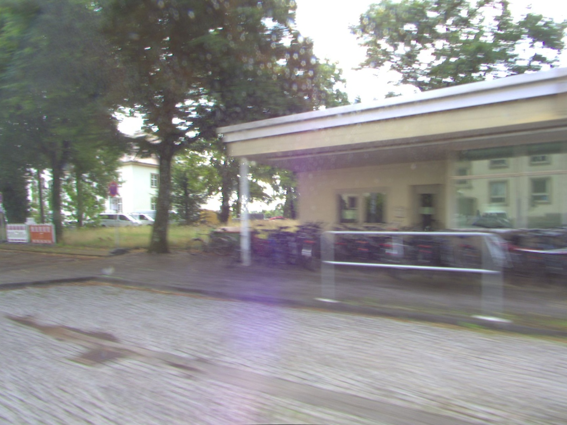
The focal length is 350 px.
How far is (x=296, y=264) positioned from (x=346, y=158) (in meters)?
3.39

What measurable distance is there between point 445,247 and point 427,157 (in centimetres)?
335

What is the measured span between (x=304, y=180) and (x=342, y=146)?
4.69m

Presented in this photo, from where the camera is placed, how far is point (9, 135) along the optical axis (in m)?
17.1

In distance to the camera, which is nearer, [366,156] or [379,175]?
[366,156]

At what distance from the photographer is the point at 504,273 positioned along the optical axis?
7.18m

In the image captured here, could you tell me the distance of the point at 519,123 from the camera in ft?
21.7

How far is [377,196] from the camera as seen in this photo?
20092mm

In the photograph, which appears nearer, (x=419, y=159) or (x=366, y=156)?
(x=366, y=156)

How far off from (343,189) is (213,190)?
2998 centimetres

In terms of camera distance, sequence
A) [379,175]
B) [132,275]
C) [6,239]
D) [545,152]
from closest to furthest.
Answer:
1. [132,275]
2. [545,152]
3. [379,175]
4. [6,239]

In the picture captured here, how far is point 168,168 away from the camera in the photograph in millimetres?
13584

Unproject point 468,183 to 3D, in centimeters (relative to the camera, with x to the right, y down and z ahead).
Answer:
(465, -70, 877)

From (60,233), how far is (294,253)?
15.1 metres

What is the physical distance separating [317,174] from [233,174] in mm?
28371

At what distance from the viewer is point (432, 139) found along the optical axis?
778 centimetres

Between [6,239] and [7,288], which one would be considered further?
[6,239]

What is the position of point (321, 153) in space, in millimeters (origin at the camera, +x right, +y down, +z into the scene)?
(1001, -1499, 9155)

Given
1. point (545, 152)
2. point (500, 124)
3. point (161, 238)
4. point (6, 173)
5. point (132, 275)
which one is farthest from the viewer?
point (6, 173)

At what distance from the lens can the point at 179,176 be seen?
1513 inches

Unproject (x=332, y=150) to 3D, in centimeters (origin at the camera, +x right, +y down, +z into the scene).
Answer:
(126, -153, 896)

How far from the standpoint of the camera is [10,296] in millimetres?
7450

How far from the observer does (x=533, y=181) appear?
456 inches
